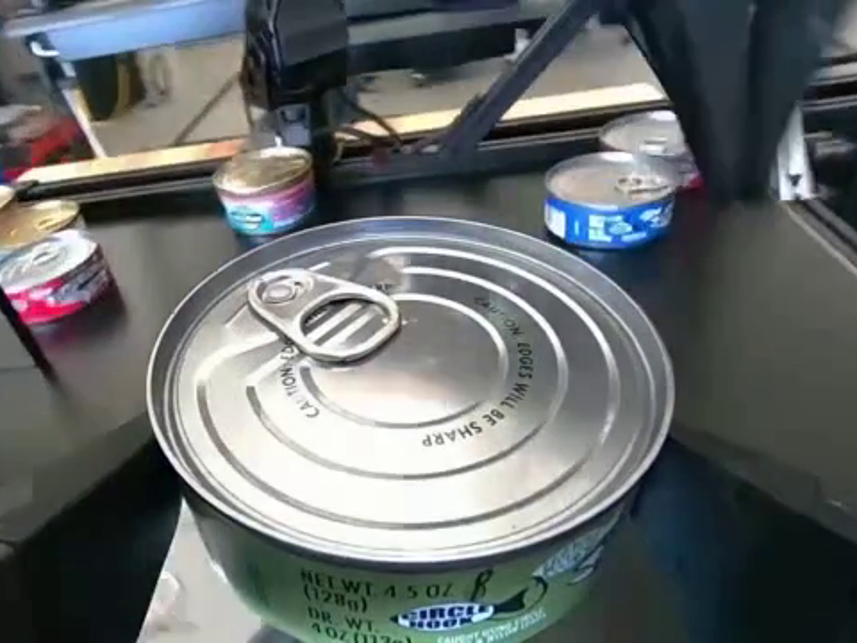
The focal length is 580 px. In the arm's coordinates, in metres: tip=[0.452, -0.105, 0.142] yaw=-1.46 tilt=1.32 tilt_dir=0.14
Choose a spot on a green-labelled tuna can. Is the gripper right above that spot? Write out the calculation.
Green-labelled tuna can: at (411, 372)
Spot straight below the gripper: (405, 428)
Gap right in the image: about 0.002 m
Gap up in the image: about -0.004 m
Image right, in the arm's axes = (cos(yaw), sin(yaw)) = (cos(-1.46), sin(-1.46)) = (0.111, -0.994)
Image up, in the arm's axes = (-sin(yaw), cos(yaw)) = (0.994, 0.111)
Move = gap right * image right + gap up * image up = 0.002 * (0.111, -0.994) + (-0.004) * (0.994, 0.111) = (-0.004, -0.002) m
Target = tip + move = (0.452, -0.105) + (-0.004, -0.002) = (0.448, -0.107) m
Distance to move = sqrt((-0.004)^2 + (-0.002)^2) = 0.004 m
Lined up (within 0.02 m)? 0.004 < 0.02, so yes
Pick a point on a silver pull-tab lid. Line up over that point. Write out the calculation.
Silver pull-tab lid: at (288, 293)
Spot straight below the gripper: (405, 428)
Gap right in the image: about -0.020 m
Gap up in the image: about 0.016 m
Image right, in the arm's axes = (cos(yaw), sin(yaw)) = (cos(-1.46), sin(-1.46)) = (0.111, -0.994)
Image up, in the arm's axes = (-sin(yaw), cos(yaw)) = (0.994, 0.111)
Move = gap right * image right + gap up * image up = -0.020 * (0.111, -0.994) + 0.016 * (0.994, 0.111) = (0.014, 0.022) m
Target = tip + move = (0.452, -0.105) + (0.014, 0.022) = (0.466, -0.083) m
Distance to move = sqrt(0.014^2 + 0.022^2) = 0.026 m
Lined up before the move (within 0.02 m)? 0.026 >= 0.02, so no
